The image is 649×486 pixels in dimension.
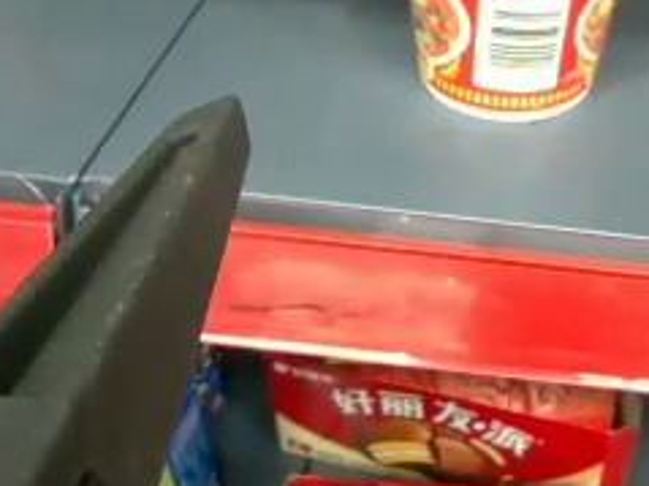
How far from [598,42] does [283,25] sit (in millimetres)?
130

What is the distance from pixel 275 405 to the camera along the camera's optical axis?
65.1 cm

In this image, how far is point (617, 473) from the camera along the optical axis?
60.3 cm

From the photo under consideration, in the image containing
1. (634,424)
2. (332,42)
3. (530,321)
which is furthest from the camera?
(634,424)

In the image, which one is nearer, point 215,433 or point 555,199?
point 555,199

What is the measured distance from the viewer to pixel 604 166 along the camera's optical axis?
29.6 centimetres

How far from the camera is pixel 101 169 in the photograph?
31.2 cm

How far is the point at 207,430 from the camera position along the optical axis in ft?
2.13

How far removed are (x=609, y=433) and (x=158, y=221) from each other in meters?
0.52

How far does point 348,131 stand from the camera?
0.32 metres

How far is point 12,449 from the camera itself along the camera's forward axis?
0.08 meters

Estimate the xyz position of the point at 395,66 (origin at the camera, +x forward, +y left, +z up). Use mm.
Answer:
(346, -27, 68)

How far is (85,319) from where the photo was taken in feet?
0.31

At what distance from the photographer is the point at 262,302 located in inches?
11.81

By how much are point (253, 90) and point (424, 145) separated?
0.227ft

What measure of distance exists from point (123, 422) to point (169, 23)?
0.988 ft

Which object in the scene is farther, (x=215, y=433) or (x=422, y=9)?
(x=215, y=433)

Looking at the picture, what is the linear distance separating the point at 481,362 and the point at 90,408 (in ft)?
0.71

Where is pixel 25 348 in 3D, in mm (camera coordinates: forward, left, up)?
(92, 26, -9)

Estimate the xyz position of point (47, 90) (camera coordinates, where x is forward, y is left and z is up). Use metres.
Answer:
(0.346, 0.095, 0.055)

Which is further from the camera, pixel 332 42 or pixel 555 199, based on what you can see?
pixel 332 42

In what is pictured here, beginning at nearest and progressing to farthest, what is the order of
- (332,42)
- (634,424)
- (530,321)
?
(530,321) < (332,42) < (634,424)

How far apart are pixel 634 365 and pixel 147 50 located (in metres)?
0.22
